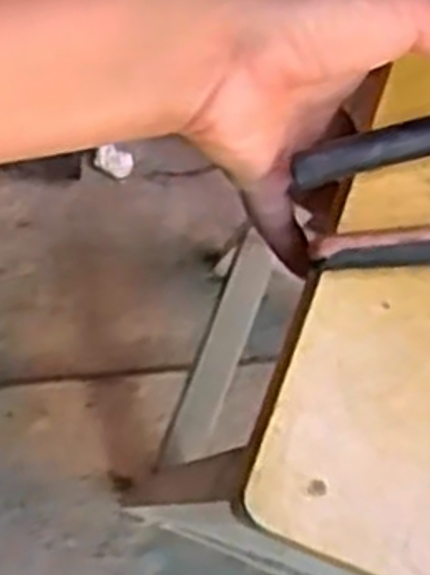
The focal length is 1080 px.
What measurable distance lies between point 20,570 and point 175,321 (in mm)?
217

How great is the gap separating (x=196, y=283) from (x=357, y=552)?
1.576 feet

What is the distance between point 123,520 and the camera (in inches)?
31.33

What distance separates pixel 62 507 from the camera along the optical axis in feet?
2.611

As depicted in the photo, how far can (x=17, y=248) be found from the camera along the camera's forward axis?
846 millimetres

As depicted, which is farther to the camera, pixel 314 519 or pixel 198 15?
pixel 314 519

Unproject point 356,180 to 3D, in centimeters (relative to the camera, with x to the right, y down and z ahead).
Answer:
(5.1, -3.9, 40.3)

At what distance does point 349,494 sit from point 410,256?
0.284 feet

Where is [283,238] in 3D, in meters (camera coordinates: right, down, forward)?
(0.026, -0.019, 0.428)

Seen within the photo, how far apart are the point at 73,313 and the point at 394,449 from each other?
477 mm

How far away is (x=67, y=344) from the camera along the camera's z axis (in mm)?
828

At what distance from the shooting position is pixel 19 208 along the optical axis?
851mm

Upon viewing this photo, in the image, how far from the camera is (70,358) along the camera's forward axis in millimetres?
825

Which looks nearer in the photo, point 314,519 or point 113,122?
point 113,122

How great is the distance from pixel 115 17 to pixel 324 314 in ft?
0.439

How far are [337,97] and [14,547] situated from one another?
492 millimetres

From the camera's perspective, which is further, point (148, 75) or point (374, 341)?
point (374, 341)

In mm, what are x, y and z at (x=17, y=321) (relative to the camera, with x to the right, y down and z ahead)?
(-153, 26, 828)

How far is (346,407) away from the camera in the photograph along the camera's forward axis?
1.286ft

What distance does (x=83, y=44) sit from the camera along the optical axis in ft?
1.057

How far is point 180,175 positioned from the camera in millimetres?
865
